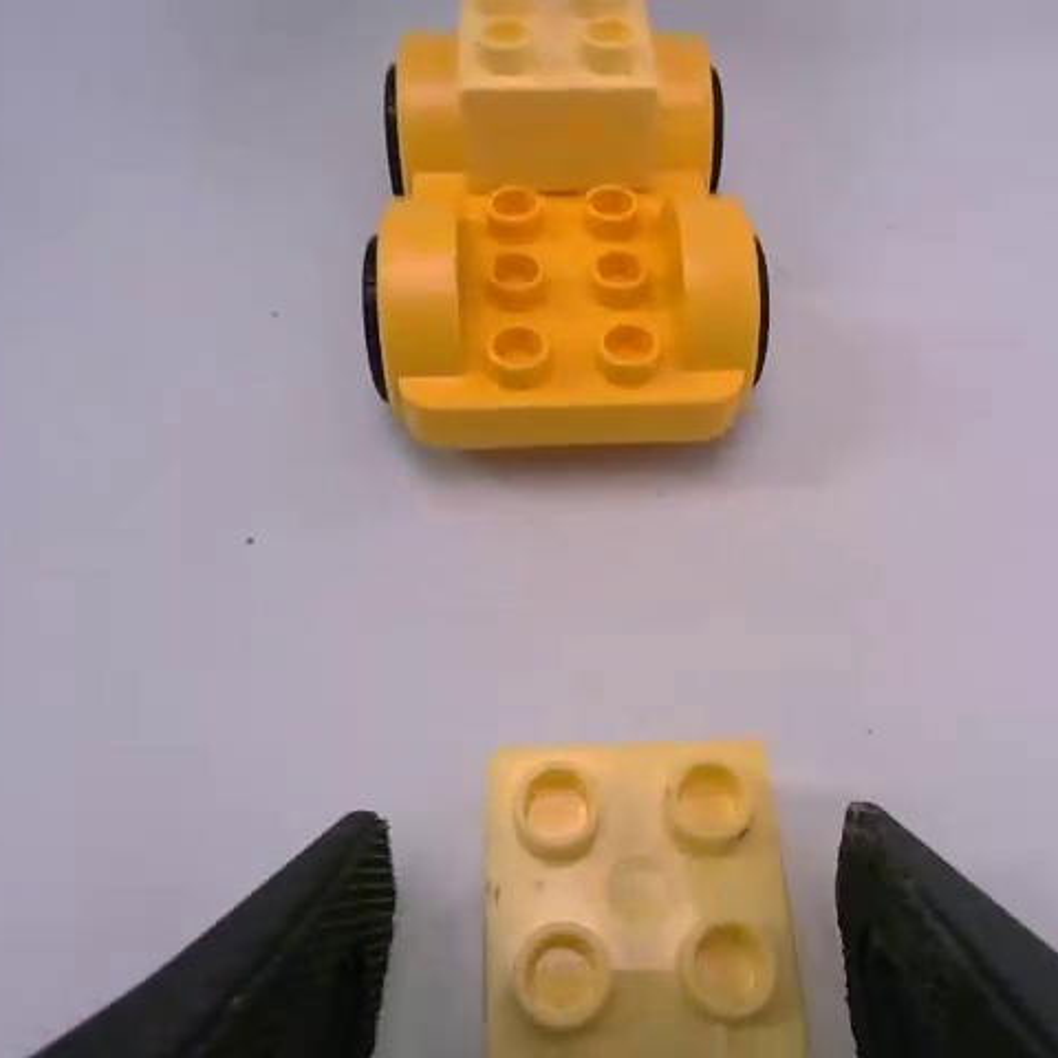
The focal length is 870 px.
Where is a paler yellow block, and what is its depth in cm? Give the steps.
Position in the image: (640, 937)
Opposite edges: (486, 900), (787, 900)
Size in pixels = 787 - 486 = 301 px
True size ~ 3.2 cm
Distance = focal length * true size / size in pixels = 870 * 3.2 / 301 = 9.2 cm
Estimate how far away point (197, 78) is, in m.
0.20
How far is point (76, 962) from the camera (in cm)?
10.1
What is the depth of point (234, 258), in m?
0.17
